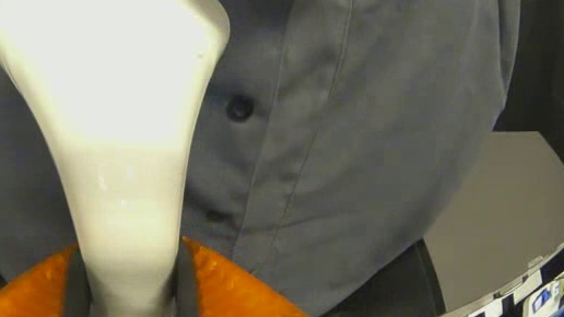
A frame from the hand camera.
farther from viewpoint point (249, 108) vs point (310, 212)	Point (310, 212).
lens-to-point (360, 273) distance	0.39 meters.
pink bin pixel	No pink bin in this image.
